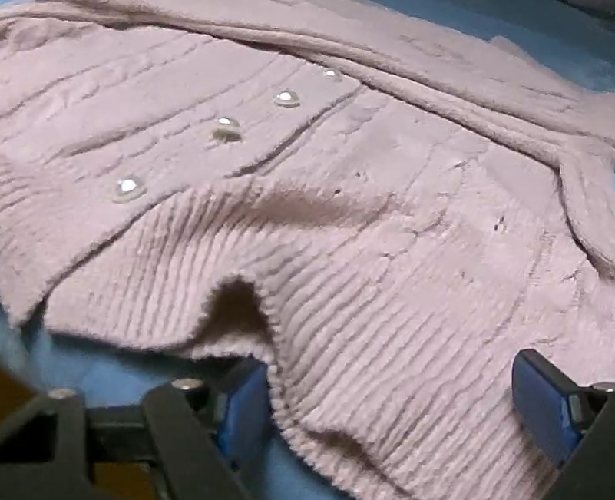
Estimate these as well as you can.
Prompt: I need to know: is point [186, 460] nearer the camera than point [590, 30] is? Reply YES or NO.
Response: YES

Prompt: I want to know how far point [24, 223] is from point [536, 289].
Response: 7.5 inches or so.

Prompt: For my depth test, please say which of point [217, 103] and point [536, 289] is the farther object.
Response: It would be point [217, 103].

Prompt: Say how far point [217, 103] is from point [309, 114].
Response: Roughly 1.9 inches in a straight line.

